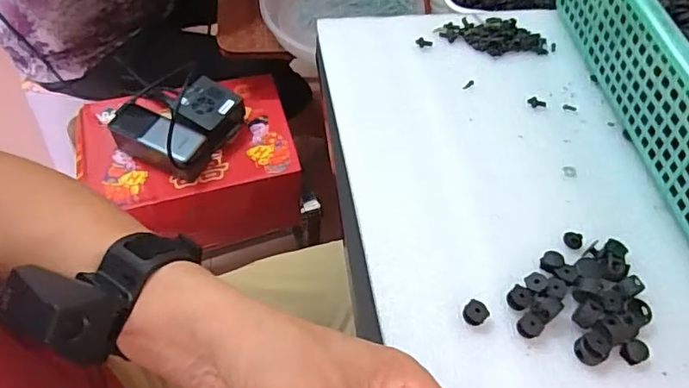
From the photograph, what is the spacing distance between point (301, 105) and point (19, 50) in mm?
495

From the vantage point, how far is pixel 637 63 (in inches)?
14.86

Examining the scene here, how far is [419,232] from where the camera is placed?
357 millimetres

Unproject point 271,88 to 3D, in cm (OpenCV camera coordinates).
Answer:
(-11.7, -16.9, 85.0)

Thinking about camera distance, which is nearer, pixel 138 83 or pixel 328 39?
pixel 328 39

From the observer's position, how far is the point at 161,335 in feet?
0.86

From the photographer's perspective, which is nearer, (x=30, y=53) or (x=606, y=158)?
(x=606, y=158)

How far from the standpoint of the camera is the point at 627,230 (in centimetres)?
36.3

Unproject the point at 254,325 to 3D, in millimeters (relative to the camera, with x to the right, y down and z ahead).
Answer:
(-40, 59, 238)

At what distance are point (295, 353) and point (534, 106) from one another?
0.982 feet

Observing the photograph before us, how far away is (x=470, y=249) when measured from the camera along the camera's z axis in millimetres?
349

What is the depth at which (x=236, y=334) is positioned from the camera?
0.23 metres

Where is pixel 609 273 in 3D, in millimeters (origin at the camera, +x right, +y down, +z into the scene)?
(167, 50, 335)

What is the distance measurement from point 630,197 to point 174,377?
1.069 ft

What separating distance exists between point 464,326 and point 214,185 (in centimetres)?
49.9

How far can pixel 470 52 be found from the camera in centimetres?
46.0

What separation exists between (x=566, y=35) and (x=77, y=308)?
1.475 ft

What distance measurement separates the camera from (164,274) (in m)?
0.27

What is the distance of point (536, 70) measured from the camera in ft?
1.48

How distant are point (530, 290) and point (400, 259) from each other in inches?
3.22

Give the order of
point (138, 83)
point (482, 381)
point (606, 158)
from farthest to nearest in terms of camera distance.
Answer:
1. point (138, 83)
2. point (606, 158)
3. point (482, 381)

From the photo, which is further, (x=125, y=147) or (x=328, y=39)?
(x=125, y=147)

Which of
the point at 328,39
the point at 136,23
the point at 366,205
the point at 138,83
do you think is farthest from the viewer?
the point at 136,23
